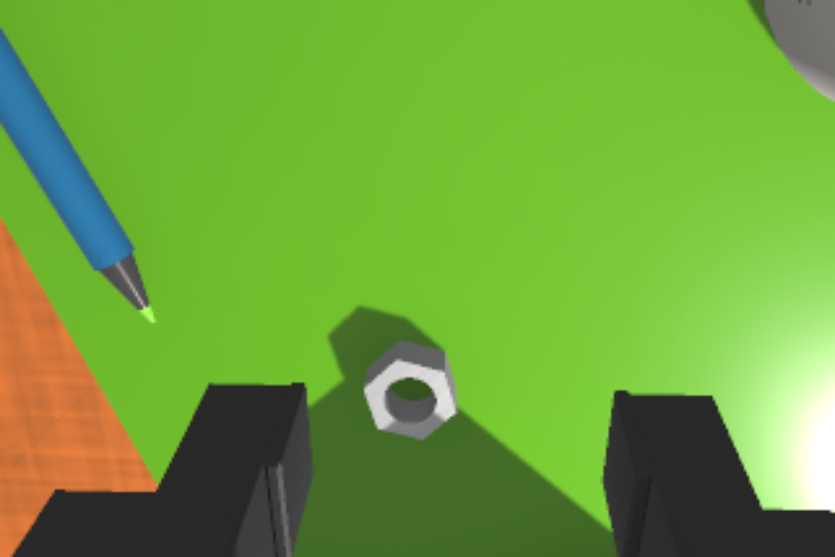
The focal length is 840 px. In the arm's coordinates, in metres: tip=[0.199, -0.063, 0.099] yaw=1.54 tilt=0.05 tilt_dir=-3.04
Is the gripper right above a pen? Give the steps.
Pen: pixel (14, 100)
Spot straight below the gripper: (465, 246)
Offset right in the picture ~ -0.090 m
Offset up in the picture ~ 0.032 m
Picture right, in the arm's axes = (cos(yaw), sin(yaw)) = (cos(1.54), sin(1.54)) = (0.031, 1.000)
Picture up, in the arm's axes = (-sin(yaw), cos(yaw)) = (-1.000, 0.031)
Move = offset right * picture right + offset up * picture up = -0.090 * (0.031, 1.000) + 0.032 * (-1.000, 0.031) = (-0.035, -0.089) m
Goal = tip + move = (0.199, -0.063) + (-0.035, -0.089) = (0.164, -0.152) m
Length of the move = sqrt((-0.035)**2 + (-0.089)**2) = 0.096 m
Lined up (within 0.02 m)? 0.096 >= 0.02, so no
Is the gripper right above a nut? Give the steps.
Nut: pixel (404, 409)
Spot straight below the gripper: (465, 246)
Offset right in the picture ~ -0.014 m
Offset up in the picture ~ -0.040 m
Picture right, in the arm's axes = (cos(yaw), sin(yaw)) = (cos(1.54), sin(1.54)) = (0.031, 1.000)
Picture up, in the arm's axes = (-sin(yaw), cos(yaw)) = (-1.000, 0.031)
Move = offset right * picture right + offset up * picture up = -0.014 * (0.031, 1.000) + (-0.040) * (-1.000, 0.031) = (0.040, -0.015) m
Goal = tip + move = (0.199, -0.063) + (0.040, -0.015) = (0.239, -0.078) m
Length of the move = sqrt(0.040**2 + (-0.015)**2) = 0.043 m
Lined up (within 0.02 m)? 0.043 >= 0.02, so no
